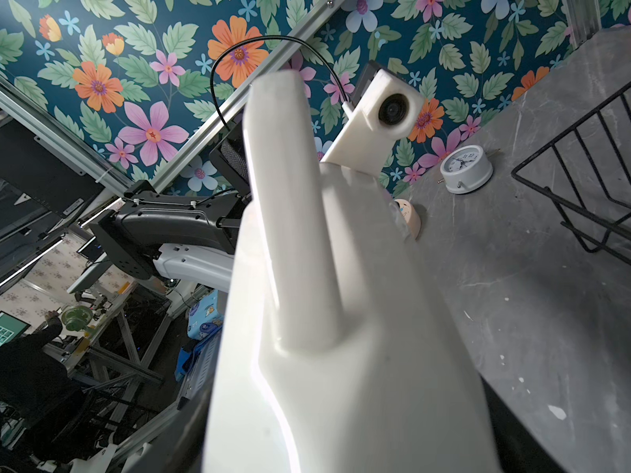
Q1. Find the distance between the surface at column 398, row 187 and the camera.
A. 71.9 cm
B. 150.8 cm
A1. A.

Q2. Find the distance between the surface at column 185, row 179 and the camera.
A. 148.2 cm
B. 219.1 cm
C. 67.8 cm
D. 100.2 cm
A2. C.

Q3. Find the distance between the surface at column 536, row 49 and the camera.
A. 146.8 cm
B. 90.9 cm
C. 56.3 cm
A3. C.

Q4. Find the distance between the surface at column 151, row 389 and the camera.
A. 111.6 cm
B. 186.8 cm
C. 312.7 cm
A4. C.

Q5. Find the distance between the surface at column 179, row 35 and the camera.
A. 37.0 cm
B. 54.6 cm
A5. B.

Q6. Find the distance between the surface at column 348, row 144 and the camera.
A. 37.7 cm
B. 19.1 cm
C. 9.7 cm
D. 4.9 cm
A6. B.

